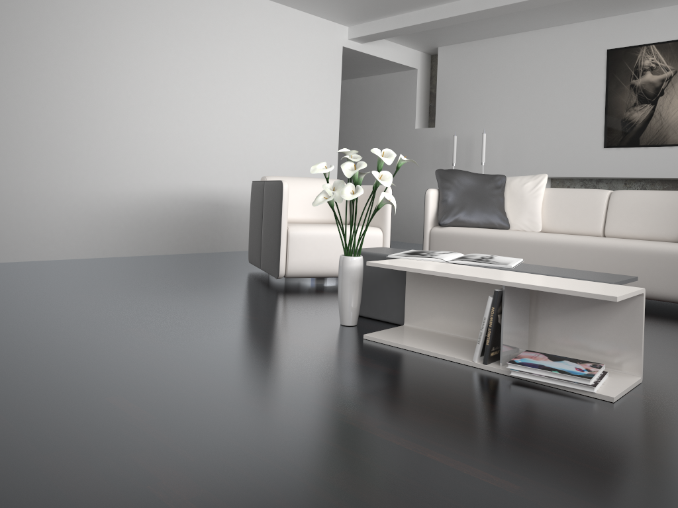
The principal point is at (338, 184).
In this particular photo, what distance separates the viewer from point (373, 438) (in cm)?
141

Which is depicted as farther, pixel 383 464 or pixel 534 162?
pixel 534 162

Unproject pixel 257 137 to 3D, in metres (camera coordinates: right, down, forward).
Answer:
(-0.81, -0.46, 5.75)

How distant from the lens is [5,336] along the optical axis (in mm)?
2189

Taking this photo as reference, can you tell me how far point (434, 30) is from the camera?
6645 mm

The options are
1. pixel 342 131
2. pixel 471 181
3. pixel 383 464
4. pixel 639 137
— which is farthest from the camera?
pixel 342 131

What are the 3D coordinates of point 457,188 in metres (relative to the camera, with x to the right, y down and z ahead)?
(0.90, 0.04, 4.42)

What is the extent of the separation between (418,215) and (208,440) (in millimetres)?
6265

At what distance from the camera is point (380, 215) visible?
3.88 metres

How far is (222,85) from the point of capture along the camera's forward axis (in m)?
5.45

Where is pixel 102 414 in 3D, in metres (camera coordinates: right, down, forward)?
(-0.60, 0.59, 1.48)

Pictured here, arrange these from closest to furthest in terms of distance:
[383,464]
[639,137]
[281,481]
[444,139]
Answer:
1. [281,481]
2. [383,464]
3. [639,137]
4. [444,139]

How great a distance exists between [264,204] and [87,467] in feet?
9.13

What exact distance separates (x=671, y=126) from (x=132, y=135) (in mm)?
4869

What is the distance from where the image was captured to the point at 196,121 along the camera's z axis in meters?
5.26

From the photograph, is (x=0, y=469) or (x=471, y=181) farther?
(x=471, y=181)

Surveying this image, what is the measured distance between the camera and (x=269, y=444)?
1349 mm

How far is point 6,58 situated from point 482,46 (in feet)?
16.3

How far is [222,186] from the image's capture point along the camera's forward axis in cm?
547

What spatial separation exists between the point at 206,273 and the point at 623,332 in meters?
2.79

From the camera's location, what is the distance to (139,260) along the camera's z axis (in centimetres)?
457

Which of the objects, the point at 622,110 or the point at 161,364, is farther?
the point at 622,110

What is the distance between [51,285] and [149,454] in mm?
2382
